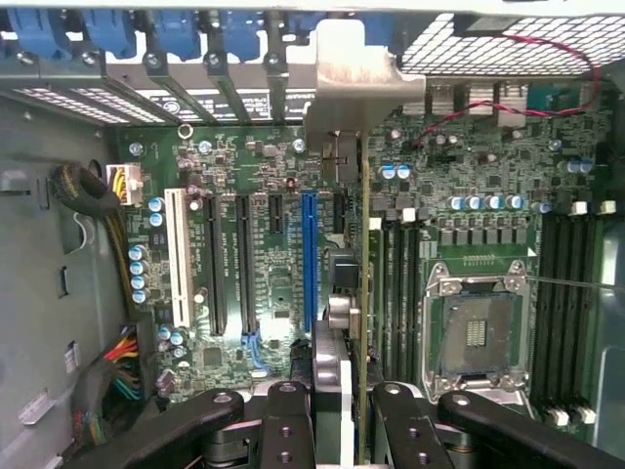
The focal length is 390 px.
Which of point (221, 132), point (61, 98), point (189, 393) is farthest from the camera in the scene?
point (189, 393)

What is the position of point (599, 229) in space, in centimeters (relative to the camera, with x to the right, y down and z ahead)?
(19.9, -0.7, 26.4)

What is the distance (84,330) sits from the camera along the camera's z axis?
0.203 metres

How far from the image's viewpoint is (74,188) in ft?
0.577

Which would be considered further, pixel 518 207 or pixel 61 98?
pixel 518 207

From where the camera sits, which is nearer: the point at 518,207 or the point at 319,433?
the point at 319,433

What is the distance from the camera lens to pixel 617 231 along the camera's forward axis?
0.840 feet

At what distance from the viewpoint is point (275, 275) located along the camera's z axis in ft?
0.825

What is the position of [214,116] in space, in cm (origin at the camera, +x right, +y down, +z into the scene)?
(-5.4, -6.8, 21.4)

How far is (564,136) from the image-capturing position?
255 mm

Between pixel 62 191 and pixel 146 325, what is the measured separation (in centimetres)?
10.0

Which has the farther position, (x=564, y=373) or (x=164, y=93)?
(x=564, y=373)

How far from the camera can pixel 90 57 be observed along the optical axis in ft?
0.410

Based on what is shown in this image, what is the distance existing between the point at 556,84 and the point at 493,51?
3.36 inches

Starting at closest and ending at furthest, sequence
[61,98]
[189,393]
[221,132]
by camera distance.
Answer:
1. [61,98]
2. [221,132]
3. [189,393]

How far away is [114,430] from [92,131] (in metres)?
0.163

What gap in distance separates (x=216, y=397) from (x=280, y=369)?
16.7cm

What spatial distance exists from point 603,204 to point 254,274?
229 millimetres

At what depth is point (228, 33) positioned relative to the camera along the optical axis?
118mm

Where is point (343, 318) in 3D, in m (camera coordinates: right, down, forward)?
(0.011, 0.026, 0.129)

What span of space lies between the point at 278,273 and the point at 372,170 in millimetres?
90

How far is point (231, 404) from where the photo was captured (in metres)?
0.096

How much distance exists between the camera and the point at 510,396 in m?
0.266
